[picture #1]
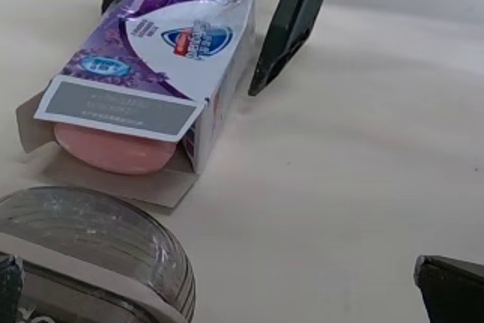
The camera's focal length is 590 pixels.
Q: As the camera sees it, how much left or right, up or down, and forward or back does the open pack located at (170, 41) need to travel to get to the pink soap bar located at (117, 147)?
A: Left 20 mm, down 51 mm, back 28 mm
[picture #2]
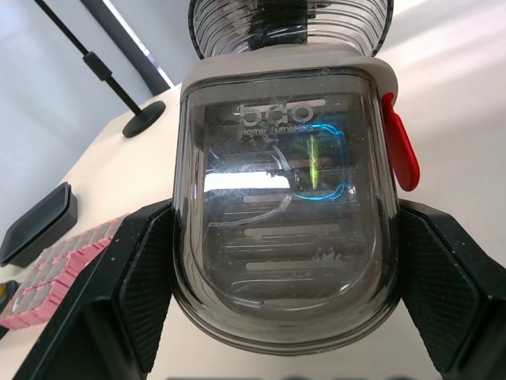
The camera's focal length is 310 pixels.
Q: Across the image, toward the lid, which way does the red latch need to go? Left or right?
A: Left
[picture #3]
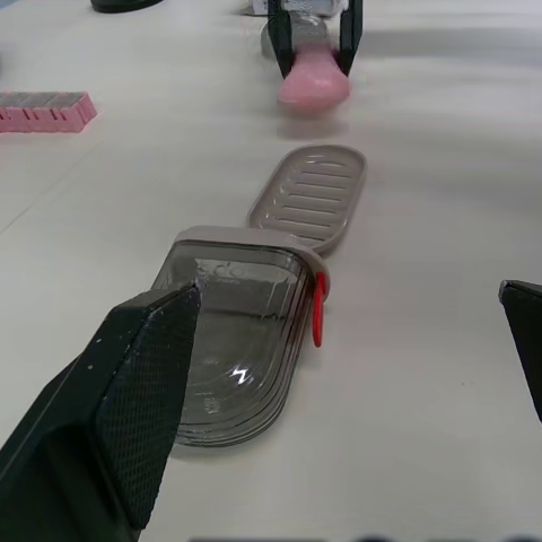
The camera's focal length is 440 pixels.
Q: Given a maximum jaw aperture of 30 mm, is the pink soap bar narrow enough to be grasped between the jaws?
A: No
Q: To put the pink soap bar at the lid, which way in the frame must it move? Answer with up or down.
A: Down
